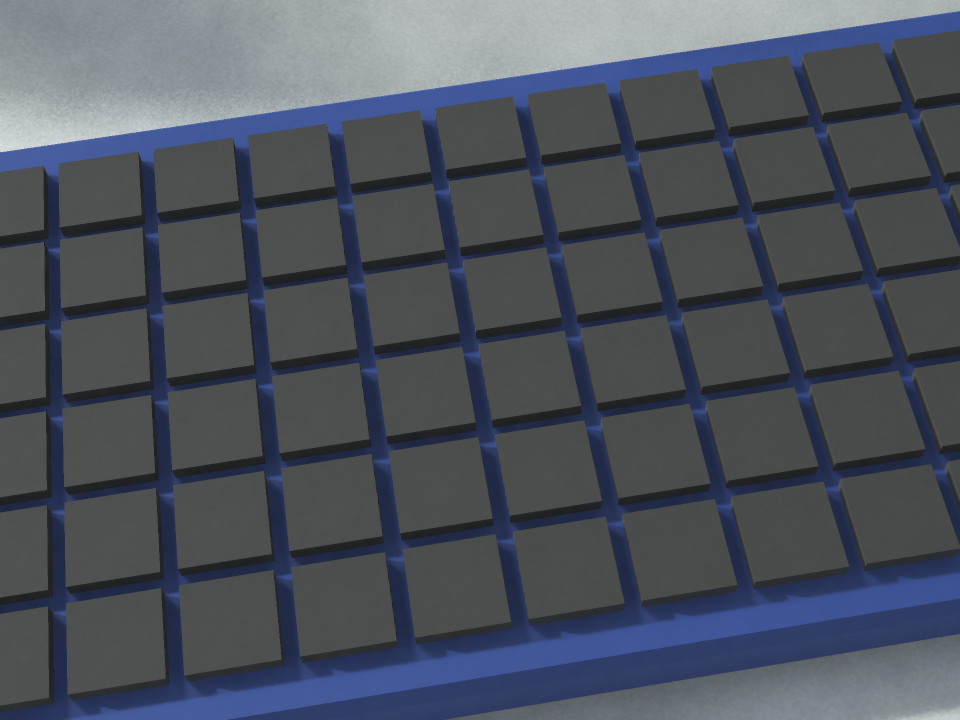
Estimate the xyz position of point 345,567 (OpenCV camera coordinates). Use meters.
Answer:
(-0.023, 0.035, 0.258)

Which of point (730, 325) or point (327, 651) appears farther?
point (730, 325)

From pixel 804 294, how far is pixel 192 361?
0.371 feet

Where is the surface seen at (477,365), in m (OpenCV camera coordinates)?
(0.000, 0.001, 0.281)

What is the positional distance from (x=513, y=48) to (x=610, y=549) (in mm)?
130

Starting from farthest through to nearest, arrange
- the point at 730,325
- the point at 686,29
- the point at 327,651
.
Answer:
1. the point at 686,29
2. the point at 730,325
3. the point at 327,651

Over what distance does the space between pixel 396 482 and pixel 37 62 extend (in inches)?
5.67

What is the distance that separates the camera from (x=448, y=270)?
11.36 inches

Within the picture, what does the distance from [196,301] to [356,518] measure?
5.5 cm

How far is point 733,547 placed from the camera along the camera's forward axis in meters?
0.260

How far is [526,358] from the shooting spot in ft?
0.911

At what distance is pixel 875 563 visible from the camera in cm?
25.5

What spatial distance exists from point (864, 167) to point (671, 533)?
88 millimetres

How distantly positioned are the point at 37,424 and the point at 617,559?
0.106 m

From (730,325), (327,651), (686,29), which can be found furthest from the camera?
(686,29)

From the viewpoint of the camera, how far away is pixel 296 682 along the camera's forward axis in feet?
0.824

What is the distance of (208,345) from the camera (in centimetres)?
28.2

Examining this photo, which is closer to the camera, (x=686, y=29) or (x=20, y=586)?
(x=20, y=586)

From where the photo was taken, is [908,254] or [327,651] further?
[908,254]

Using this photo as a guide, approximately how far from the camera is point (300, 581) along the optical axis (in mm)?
257

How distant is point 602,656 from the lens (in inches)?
9.89

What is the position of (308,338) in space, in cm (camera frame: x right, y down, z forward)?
(-3.2, -0.4, 28.2)

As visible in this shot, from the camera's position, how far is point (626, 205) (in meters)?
0.295
